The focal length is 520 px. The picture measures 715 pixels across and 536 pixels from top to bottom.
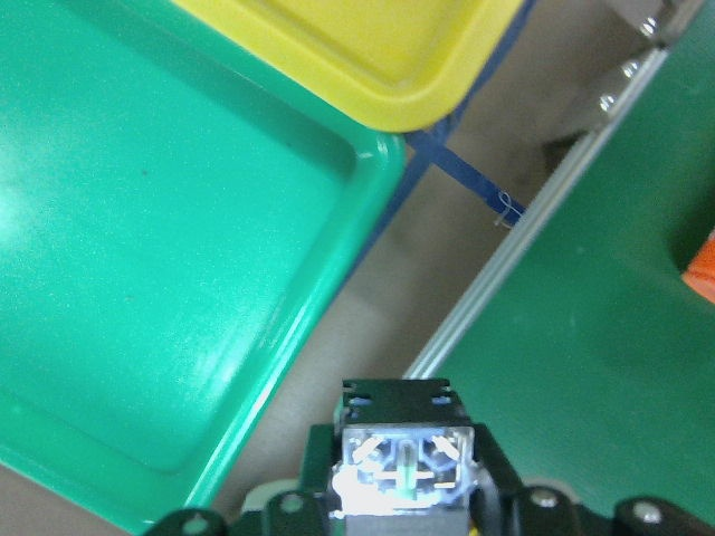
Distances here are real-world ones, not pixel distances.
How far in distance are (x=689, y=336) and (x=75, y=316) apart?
28.6cm

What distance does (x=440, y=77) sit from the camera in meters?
0.22

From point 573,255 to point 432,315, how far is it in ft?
0.30

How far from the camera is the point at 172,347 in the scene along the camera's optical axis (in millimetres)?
273

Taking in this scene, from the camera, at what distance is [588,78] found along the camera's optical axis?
0.835 feet

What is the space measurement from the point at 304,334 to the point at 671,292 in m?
0.16

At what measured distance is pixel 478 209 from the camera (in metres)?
0.26

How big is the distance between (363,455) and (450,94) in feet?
0.53

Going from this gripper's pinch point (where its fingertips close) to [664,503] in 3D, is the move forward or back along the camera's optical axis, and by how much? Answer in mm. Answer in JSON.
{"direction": "back", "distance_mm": 56}

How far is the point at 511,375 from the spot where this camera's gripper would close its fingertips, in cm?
6.8

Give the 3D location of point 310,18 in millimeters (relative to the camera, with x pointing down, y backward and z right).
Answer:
(-119, -247, -24)

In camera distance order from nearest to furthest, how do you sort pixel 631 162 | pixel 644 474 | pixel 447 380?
pixel 447 380 < pixel 631 162 < pixel 644 474

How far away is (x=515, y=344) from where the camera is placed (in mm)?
204

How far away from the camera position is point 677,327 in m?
0.20

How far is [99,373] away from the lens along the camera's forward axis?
276mm

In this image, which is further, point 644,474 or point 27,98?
point 27,98

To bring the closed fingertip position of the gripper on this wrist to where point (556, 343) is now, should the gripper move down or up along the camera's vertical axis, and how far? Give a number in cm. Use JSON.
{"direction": "up", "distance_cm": 2.8}

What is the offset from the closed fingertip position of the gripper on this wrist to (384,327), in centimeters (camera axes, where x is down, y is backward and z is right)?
(-2.6, -11.4, 0.1)

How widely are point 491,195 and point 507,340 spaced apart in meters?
0.09

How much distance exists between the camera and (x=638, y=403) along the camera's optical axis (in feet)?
0.68

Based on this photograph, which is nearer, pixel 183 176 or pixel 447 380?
pixel 447 380

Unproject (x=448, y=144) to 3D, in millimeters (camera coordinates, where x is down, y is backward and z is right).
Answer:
(-62, -259, 44)

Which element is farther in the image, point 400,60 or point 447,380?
point 400,60

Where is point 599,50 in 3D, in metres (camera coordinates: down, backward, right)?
(-0.106, -0.252, 0.116)

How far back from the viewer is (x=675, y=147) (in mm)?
191

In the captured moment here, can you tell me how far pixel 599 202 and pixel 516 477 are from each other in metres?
0.12

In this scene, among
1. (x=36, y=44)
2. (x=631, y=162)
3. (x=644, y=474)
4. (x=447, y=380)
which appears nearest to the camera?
(x=447, y=380)
